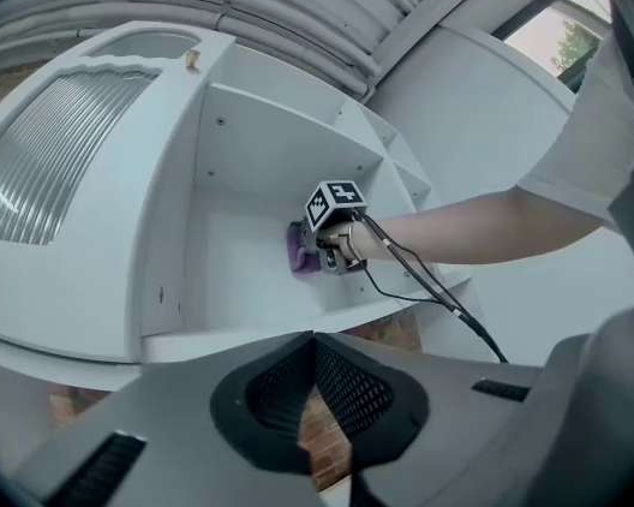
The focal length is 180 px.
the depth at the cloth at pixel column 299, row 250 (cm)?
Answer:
40.8 centimetres
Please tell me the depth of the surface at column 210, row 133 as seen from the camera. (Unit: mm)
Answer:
246 millimetres
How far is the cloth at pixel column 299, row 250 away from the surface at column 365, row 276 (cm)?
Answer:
17.8 centimetres
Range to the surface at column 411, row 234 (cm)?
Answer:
22.4 centimetres
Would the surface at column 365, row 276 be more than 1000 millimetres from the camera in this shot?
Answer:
no
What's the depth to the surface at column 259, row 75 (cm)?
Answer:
36.2 centimetres
